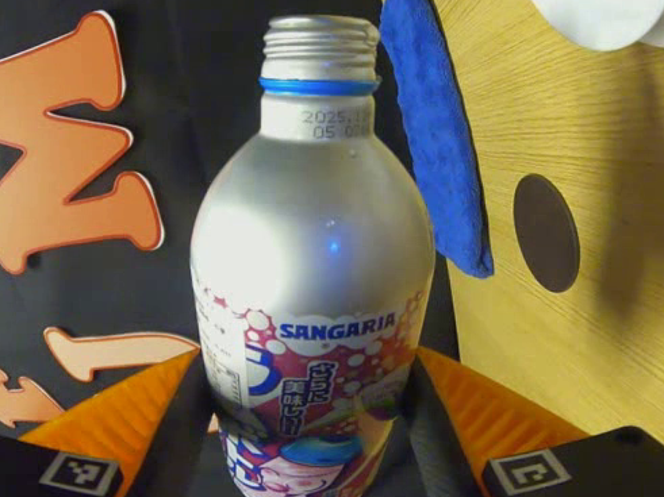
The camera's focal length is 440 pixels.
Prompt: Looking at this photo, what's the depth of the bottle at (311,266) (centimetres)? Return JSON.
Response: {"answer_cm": 8.9}

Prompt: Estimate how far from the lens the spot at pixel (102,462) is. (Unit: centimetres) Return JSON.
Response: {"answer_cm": 7.3}

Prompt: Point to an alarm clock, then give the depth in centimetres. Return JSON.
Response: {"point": null, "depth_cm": null}

